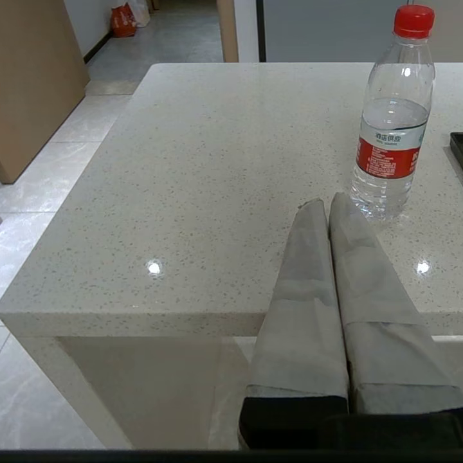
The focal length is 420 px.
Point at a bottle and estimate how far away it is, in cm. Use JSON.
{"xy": [400, 79], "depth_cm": 37.0}
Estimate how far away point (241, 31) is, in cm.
175.7
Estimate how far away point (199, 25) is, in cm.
328.5
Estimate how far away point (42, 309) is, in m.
0.381
